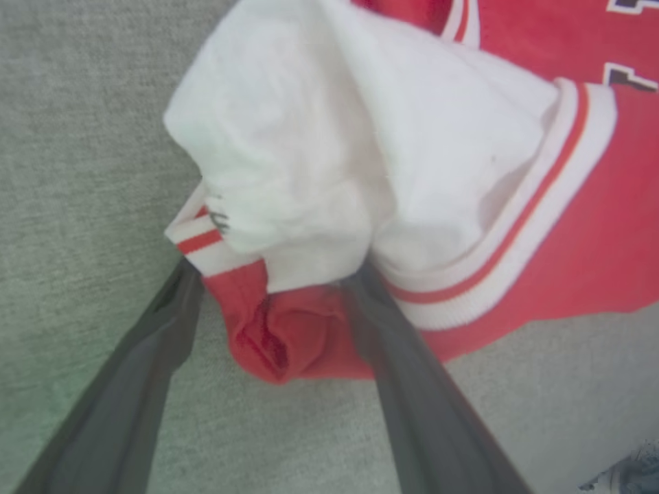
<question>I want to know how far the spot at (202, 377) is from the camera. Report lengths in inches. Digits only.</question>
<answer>4</answer>
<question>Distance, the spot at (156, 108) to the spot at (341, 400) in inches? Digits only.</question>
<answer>4</answer>
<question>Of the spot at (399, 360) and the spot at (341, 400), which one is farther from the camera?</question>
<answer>spot at (341, 400)</answer>
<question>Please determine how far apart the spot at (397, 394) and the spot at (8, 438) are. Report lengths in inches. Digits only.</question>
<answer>4</answer>
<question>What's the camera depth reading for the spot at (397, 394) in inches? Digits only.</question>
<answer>3</answer>
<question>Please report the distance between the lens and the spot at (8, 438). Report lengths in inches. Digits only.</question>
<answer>3</answer>
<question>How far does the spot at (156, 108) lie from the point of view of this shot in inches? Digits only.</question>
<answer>3</answer>
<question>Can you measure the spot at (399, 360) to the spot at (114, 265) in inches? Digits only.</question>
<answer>3</answer>
